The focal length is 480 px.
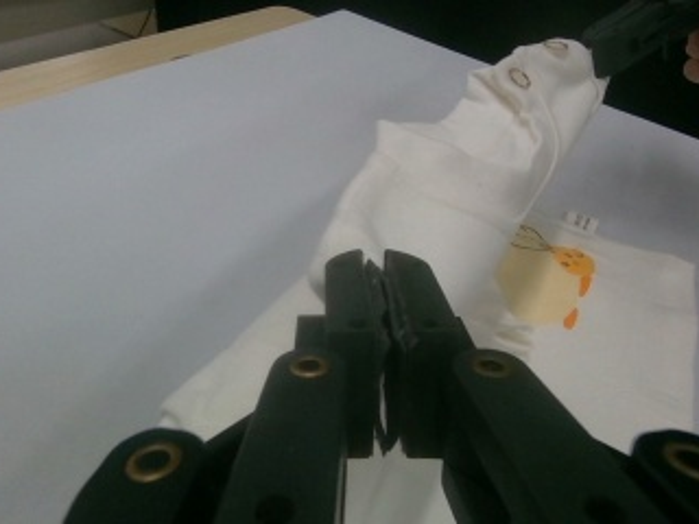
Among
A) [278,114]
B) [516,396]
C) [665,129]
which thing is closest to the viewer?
[516,396]

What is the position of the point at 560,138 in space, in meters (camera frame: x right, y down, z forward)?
(0.103, -0.060, 0.236)

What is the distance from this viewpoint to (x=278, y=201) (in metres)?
0.300

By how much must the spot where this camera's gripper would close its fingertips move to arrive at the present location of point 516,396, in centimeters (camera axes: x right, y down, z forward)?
(1.8, 1.1, -4.9)

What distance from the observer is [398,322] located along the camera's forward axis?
8.5cm

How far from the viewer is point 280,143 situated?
1.145 feet

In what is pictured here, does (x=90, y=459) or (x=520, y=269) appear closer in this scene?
(x=90, y=459)

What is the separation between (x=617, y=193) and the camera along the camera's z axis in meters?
0.393

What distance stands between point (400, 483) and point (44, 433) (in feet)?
0.453

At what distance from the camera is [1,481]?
160 millimetres

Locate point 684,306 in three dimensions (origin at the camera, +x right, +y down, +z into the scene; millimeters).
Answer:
(207, 28, 300)

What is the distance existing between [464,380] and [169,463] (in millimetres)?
41

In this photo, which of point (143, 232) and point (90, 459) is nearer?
point (90, 459)

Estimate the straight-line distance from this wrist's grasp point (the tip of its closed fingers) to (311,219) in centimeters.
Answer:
18.5

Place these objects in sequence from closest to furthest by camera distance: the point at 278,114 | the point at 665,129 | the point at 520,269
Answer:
1. the point at 520,269
2. the point at 278,114
3. the point at 665,129

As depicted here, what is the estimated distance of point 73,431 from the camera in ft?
0.582

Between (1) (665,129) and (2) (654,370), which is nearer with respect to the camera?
(2) (654,370)

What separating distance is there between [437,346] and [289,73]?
1.377ft

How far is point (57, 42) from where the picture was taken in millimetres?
1389

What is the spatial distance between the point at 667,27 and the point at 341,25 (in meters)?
0.393

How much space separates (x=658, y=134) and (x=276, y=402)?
56.7 centimetres

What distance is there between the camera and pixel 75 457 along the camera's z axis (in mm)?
171

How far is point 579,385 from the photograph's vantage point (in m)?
0.239

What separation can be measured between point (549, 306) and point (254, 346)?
17.0 cm

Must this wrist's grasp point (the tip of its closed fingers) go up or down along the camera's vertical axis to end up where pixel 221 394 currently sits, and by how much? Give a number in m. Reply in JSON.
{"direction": "down", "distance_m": 0.048}

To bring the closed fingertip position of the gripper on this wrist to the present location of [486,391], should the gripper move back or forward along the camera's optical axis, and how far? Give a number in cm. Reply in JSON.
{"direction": "back", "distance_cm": 4.8}

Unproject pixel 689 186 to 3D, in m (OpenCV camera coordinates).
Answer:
(0.298, -0.066, 0.427)
